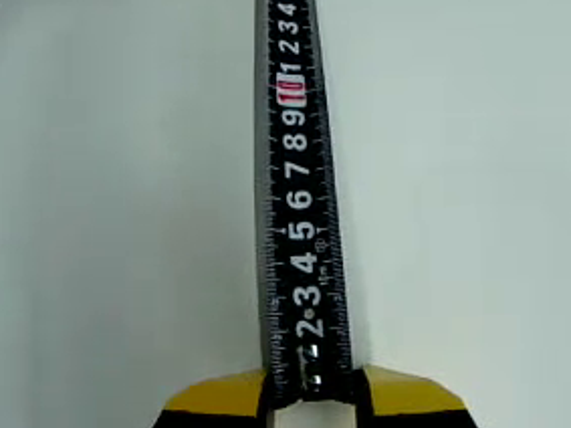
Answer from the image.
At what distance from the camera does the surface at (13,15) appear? ~18.5 cm
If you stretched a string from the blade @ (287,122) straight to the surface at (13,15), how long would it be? ~17.9 cm
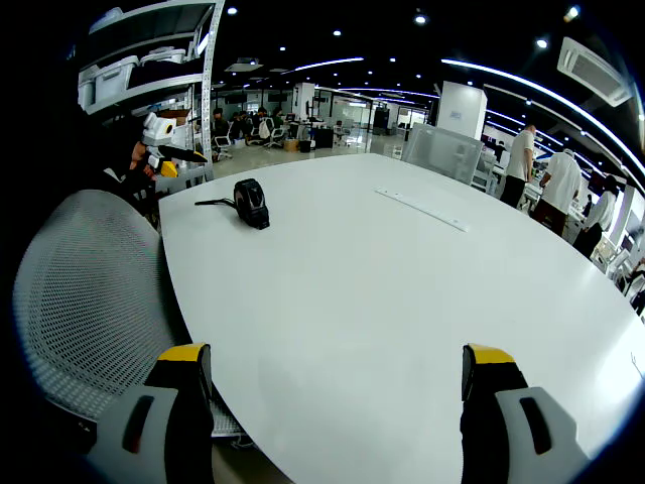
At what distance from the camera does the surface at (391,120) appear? ~527.5 cm
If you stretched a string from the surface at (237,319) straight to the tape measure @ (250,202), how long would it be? ~23.4 cm
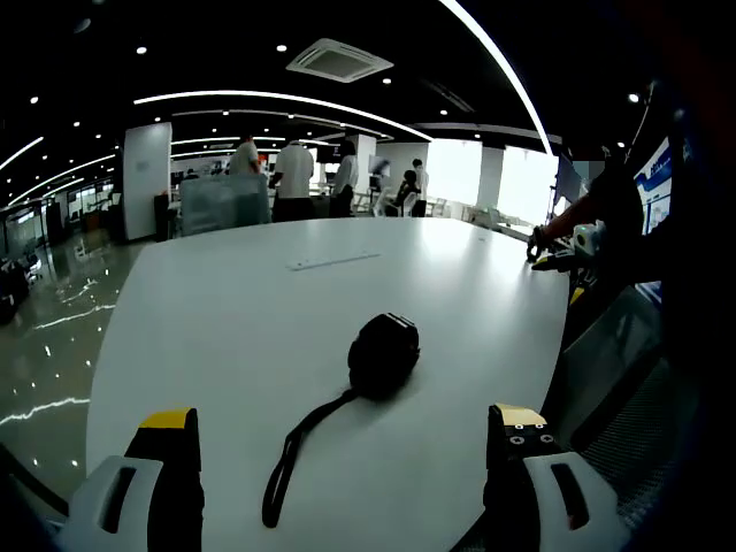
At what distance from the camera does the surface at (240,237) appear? ~83.0 cm
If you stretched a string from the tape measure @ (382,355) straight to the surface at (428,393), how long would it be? ~9.0 cm
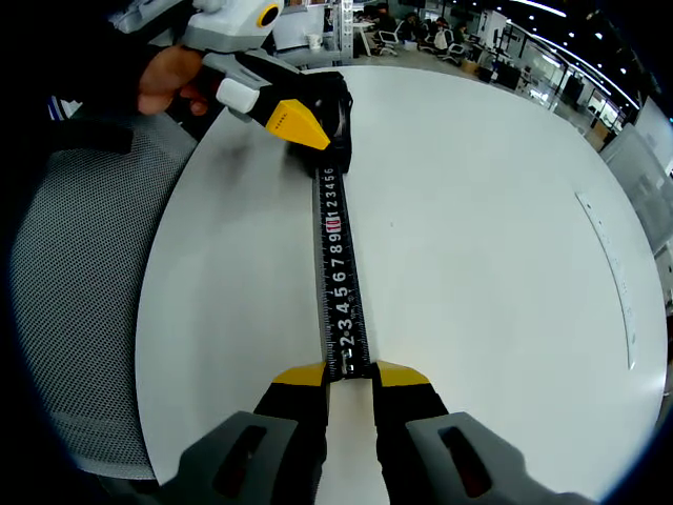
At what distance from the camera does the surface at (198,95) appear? ~15.0 cm
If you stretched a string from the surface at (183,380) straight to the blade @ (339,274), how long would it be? ~14.6 cm
